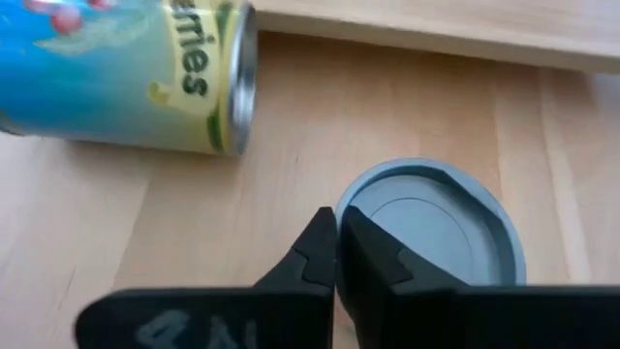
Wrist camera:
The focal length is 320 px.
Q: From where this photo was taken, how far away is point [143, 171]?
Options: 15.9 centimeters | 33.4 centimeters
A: 15.9 centimeters
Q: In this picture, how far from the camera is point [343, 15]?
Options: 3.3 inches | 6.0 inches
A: 6.0 inches
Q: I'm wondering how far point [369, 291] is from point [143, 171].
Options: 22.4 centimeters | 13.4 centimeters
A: 13.4 centimeters
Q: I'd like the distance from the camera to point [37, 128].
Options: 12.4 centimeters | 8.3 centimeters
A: 12.4 centimeters
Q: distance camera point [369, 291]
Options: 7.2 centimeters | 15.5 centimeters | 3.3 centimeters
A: 7.2 centimeters
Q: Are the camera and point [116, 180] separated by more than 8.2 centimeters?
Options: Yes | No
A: Yes
